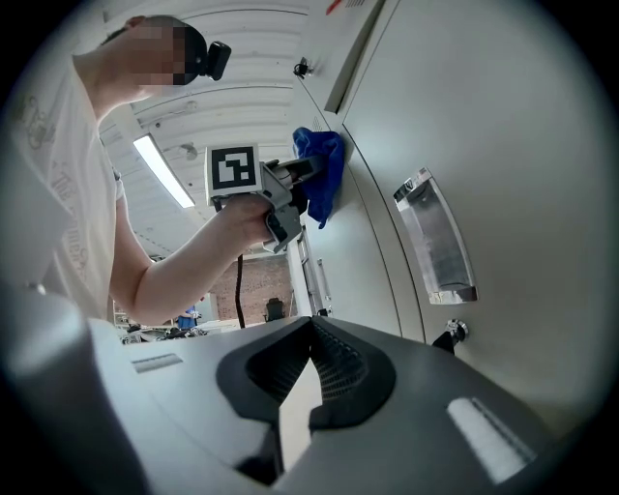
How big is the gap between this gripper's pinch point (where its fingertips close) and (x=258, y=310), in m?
4.525

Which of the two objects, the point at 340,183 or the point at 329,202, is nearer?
the point at 340,183

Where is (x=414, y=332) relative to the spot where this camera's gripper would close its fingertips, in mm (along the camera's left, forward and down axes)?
(-109, 8, 33)

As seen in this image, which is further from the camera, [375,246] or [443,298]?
[375,246]

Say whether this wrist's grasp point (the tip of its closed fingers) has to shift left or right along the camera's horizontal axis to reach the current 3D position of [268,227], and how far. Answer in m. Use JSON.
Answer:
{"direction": "left", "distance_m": 0.055}

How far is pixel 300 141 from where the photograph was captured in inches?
8.54

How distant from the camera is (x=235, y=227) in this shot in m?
0.185

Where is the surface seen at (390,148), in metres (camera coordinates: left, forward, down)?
(-0.077, 0.117, -0.095)

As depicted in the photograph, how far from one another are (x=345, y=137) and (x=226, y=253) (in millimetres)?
237

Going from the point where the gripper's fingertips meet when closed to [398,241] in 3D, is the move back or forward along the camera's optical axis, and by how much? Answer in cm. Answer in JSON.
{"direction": "forward", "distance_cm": 2.4}

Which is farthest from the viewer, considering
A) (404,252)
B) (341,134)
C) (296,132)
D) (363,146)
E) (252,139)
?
(252,139)

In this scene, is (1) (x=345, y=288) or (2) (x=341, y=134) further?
(1) (x=345, y=288)

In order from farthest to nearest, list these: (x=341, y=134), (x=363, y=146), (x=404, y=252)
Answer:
(x=341, y=134) > (x=363, y=146) > (x=404, y=252)

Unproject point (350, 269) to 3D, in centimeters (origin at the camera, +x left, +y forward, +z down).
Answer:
(-6.3, 22.9, 3.8)

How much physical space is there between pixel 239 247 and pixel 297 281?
3.808m

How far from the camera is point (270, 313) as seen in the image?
392.6cm

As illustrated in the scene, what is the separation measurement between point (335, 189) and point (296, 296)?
392.6 centimetres

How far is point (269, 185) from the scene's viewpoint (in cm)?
17.6

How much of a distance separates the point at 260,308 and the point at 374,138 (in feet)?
15.045

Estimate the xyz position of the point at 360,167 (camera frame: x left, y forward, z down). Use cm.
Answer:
(-6.1, 16.7, -9.9)

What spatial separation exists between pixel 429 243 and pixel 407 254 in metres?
0.026

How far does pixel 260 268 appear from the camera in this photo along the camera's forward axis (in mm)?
4364

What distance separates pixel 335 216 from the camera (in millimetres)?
257

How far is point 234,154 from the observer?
5.70 inches

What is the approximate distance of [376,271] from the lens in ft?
0.551

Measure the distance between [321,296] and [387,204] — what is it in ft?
1.063

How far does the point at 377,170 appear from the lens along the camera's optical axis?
0.140 metres
